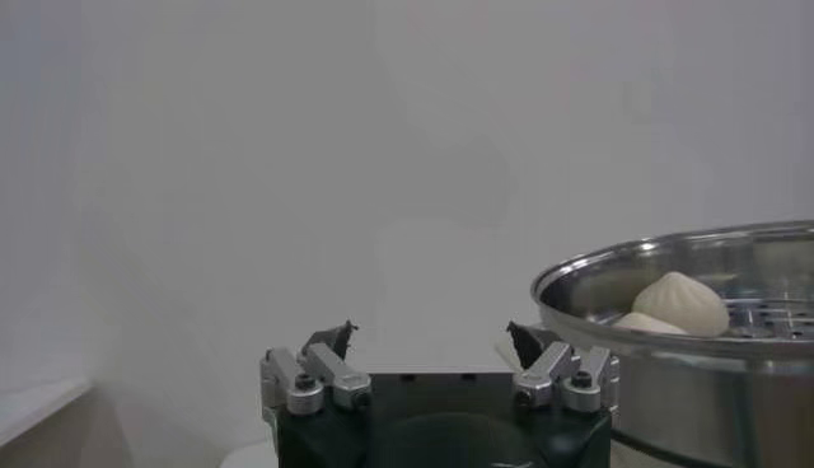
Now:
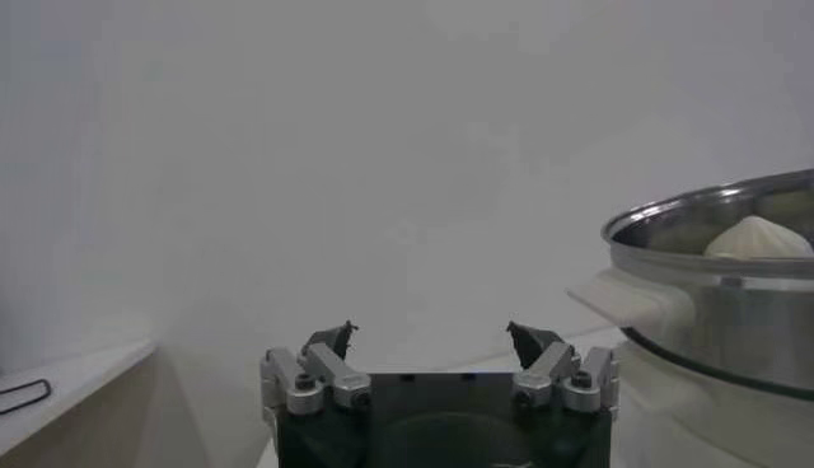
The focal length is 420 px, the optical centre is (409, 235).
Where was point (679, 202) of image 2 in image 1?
[607, 255]
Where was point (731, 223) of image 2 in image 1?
[655, 277]
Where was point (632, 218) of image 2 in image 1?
[561, 271]
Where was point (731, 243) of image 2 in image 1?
[654, 298]
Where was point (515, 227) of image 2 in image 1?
[467, 266]
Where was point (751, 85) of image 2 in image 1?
[685, 137]
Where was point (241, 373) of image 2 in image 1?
[185, 412]
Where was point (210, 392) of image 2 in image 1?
[151, 432]
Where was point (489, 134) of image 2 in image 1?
[441, 175]
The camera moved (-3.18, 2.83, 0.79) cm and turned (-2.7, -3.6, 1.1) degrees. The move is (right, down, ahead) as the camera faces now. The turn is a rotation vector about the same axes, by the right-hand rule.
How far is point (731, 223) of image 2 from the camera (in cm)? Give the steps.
Match in image 1: (655, 277)
Lens distortion: small
Without the rotation = (655, 277) rotated by (2.7, 3.6, -1.1) degrees = (692, 253)
Disparity in x = 692 - 731 = -39 px
Pixels from centre = 692 - 409 = 283 px
Depth = (focal length * move right - pixels from centre * move ahead) / disparity = (420 * (-3.18) - 283 * 0.79) / (-39) = (-1335.6 - 223.57) / (-39) = -1559.17 / (-39) = 40.0 cm
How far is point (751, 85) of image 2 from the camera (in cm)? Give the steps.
Match in image 1: (685, 137)
Lens distortion: small
Without the rotation = (685, 137) rotated by (2.7, 3.6, -1.1) degrees = (726, 105)
Disparity in x = 726 - 751 = -25 px
Pixels from centre = 726 - 409 = 317 px
Depth = (focal length * move right - pixels from centre * move ahead) / disparity = (420 * (-3.18) - 317 * 0.79) / (-25) = (-1335.6 - 250.43) / (-25) = -1586.03 / (-25) = 63.4 cm
